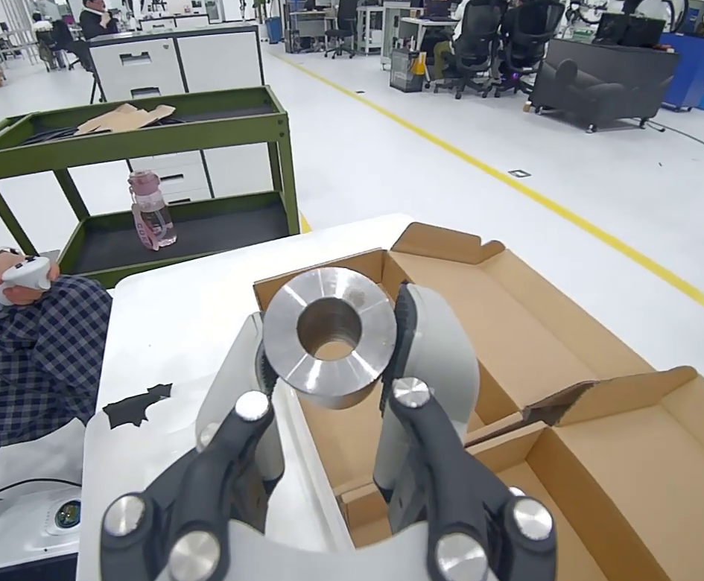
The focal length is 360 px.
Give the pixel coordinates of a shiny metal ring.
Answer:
[331,345]

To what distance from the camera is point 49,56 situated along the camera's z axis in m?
4.630

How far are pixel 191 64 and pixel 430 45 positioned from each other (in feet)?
11.096

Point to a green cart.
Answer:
(125,182)

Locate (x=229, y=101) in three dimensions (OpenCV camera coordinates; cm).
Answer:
(-33.9, -51.7, 98.7)

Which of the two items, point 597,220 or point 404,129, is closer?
point 597,220

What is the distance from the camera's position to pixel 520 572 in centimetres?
5.8

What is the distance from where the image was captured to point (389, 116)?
3.304 meters

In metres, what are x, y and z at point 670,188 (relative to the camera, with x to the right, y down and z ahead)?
(1.973, -0.642, 2.158)

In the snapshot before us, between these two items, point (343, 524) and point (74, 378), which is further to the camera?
point (74, 378)

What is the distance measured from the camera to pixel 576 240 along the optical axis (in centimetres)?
173.4

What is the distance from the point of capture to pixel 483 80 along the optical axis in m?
3.996

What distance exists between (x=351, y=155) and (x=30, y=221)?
2.045 m

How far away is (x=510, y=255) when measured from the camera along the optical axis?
0.632 metres

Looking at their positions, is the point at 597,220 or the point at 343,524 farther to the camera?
the point at 597,220

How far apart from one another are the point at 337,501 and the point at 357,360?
0.787 ft

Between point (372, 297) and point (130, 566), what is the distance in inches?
3.34

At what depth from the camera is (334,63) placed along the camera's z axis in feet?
17.331

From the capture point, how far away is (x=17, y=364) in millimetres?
558
